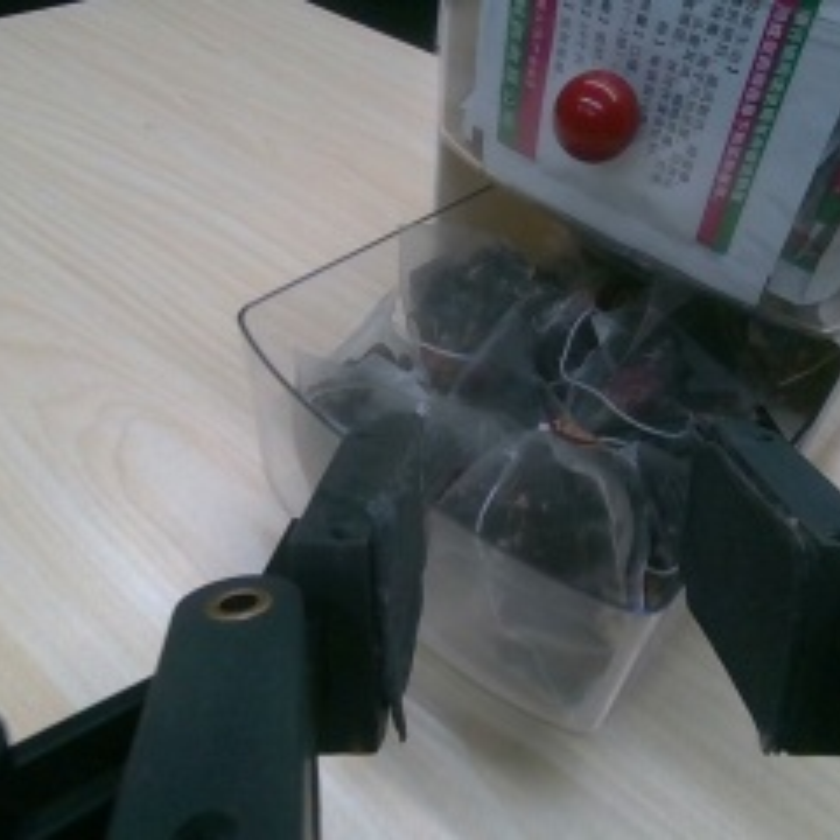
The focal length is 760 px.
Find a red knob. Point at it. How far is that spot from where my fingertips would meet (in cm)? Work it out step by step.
Where the fingertips would meet: at (545, 464), depth ~ 11.2 cm
Red knob: at (596, 113), depth ~ 14.7 cm
Ahead = object depth - fingertip depth = 14.7 - 11.2 = 3.5 cm
Right of the fingertips ~ 1.3 cm
Down from the fingertips ~ -6.6 cm
Distance = sqrt(ahead**2 + right**2 + down**2) = sqrt(3.5**2 + 1.3**2 + (-6.6)**2) = 7.6 cm
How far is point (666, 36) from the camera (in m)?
0.142
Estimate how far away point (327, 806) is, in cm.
18.6
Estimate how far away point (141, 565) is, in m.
0.227
